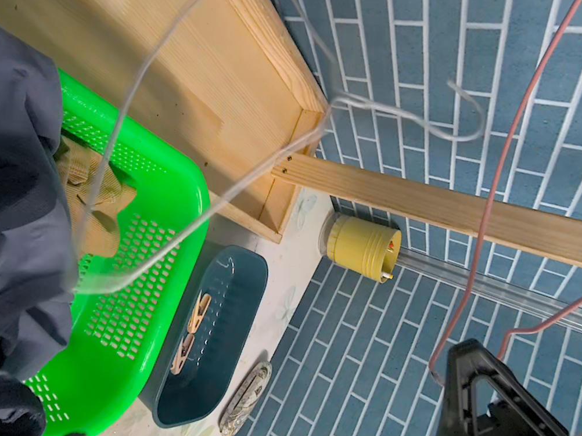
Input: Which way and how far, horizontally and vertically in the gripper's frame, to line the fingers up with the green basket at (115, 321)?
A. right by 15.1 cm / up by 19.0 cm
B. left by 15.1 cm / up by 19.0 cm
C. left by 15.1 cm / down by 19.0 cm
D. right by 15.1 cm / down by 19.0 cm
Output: C.
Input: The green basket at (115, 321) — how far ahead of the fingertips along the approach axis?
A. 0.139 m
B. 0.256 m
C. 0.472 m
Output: B.
